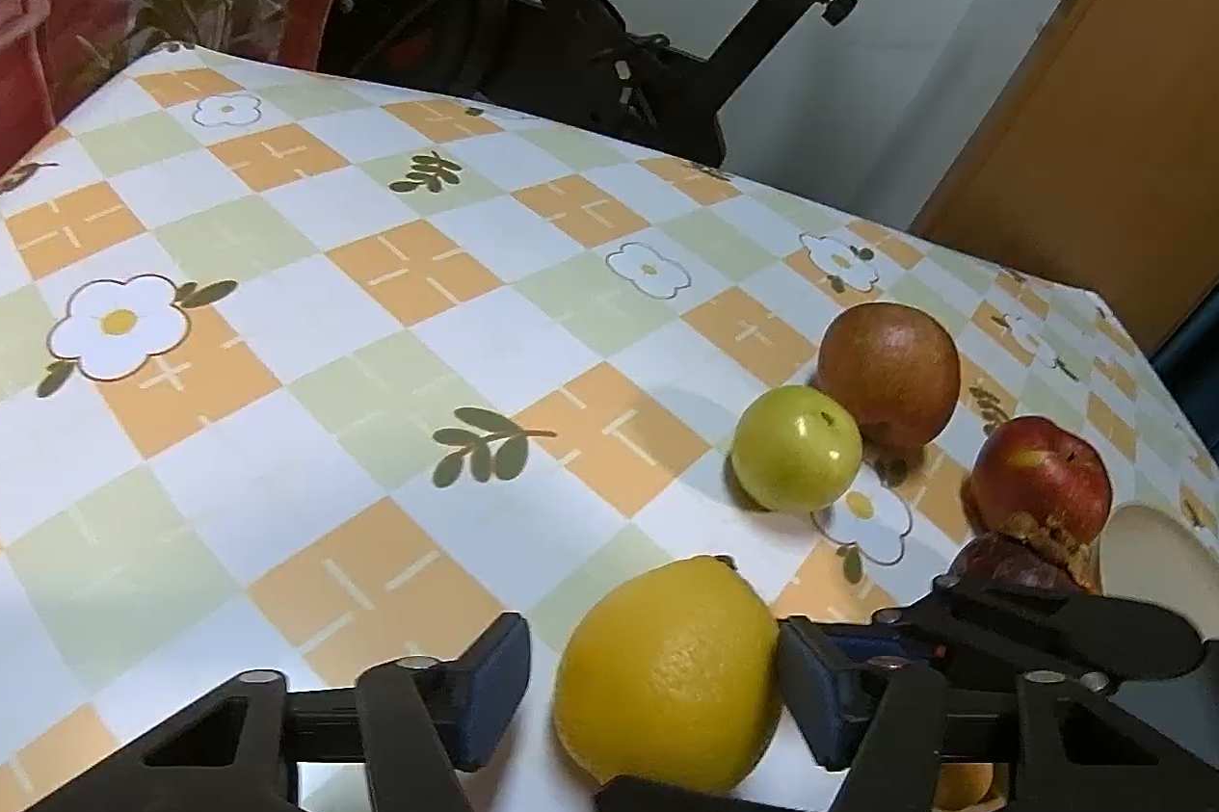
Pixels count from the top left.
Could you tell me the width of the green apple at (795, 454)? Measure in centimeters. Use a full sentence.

The green apple at (795, 454) has a width of 4.4 cm.

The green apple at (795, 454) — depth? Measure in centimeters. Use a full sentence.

The green apple at (795, 454) has a depth from the camera of 23.7 cm.

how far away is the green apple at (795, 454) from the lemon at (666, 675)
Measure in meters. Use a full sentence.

Between the lemon at (666, 675) and the green apple at (795, 454), the distance is 0.116 m.

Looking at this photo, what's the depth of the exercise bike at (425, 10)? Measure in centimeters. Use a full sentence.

The camera is separated from the exercise bike at (425, 10) by 88.6 cm.

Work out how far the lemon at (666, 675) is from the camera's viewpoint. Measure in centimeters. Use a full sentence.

The camera sees the lemon at (666, 675) at a depth of 14.0 cm.

